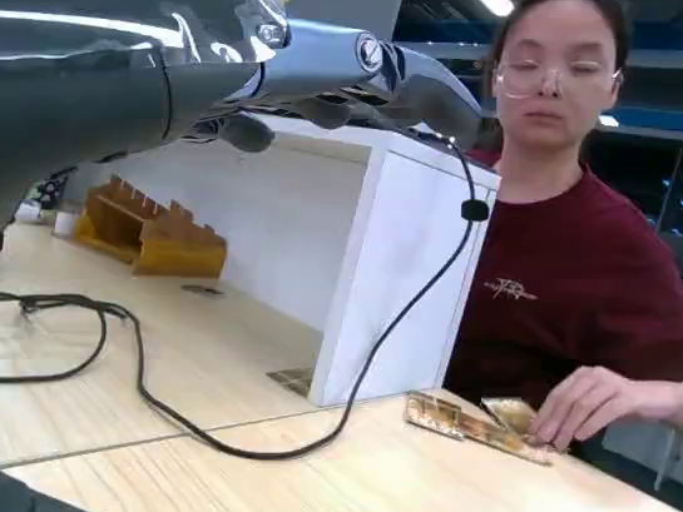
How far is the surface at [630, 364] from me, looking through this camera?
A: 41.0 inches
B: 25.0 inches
B: 25.0 inches

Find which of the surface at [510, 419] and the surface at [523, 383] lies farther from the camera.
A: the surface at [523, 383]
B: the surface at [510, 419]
A: the surface at [523, 383]

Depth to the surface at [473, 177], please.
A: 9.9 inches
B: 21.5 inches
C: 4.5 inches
B: 21.5 inches

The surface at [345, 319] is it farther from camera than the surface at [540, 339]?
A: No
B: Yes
A: No

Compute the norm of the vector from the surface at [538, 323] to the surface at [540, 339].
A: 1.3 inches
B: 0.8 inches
B: 0.8 inches

